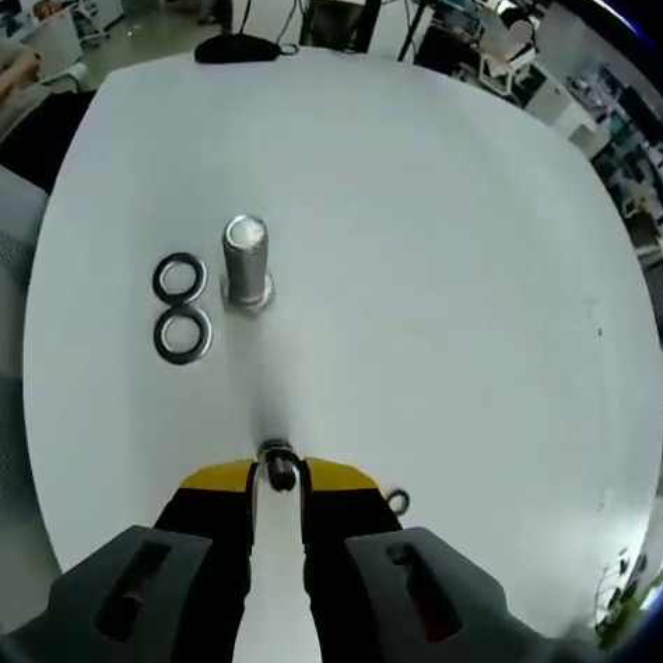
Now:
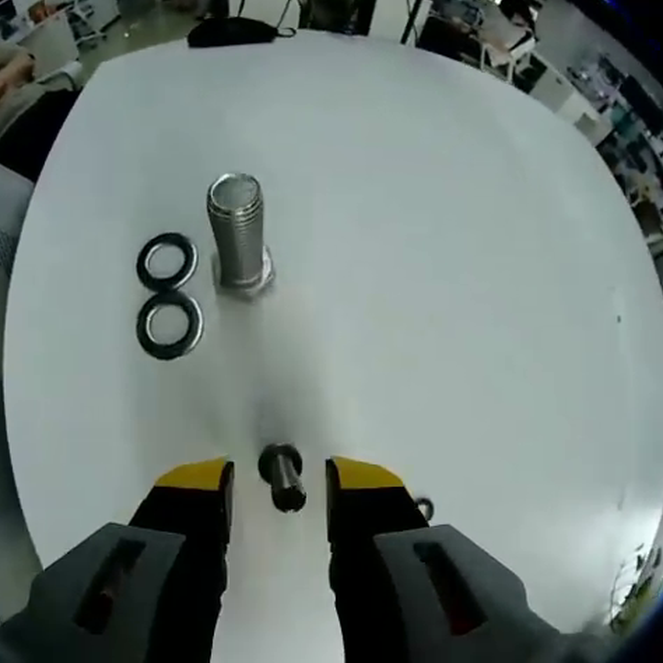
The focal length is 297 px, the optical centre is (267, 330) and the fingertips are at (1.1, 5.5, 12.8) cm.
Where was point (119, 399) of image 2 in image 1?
[136, 400]
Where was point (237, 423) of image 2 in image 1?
[242, 427]
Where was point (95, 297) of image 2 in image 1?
[113, 307]
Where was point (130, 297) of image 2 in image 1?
[147, 309]
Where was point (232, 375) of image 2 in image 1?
[238, 381]
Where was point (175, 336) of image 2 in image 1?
[188, 345]
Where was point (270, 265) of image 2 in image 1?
[271, 286]
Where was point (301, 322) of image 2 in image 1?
[297, 335]
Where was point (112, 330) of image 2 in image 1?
[127, 338]
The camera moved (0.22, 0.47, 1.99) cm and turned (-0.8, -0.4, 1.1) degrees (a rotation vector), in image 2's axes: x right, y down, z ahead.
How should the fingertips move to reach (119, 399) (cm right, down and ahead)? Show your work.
Same point in image 1: (136, 400)
Lens distortion: too large to triangulate
Estimated depth: about 13.5 cm
Right of the camera: about -7.5 cm
Down from the camera: about 3.5 cm
From the fingertips = (right, down, depth) - fingertips = (-7.5, 3.5, 13.5) - (1.1, 5.5, 12.8) = (-8.6, -2.0, 0.7) cm
Between the fingers? no
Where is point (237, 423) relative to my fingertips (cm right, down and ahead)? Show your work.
Same point in image 1: (242, 427)
Lens distortion: small
Without the rotation = (242, 427) rotated by (0.8, 0.4, -1.1) degrees = (246, 423)
Parallax in x = 246 - 237 = 9 px, too small to triangulate
Estimated depth: about 13.4 cm
Right of the camera: about -1.4 cm
Down from the camera: about 4.4 cm
From the fingertips = (right, down, depth) - fingertips = (-1.4, 4.4, 13.4) - (1.1, 5.5, 12.8) = (-2.5, -1.1, 0.6) cm
Between the fingers? maybe
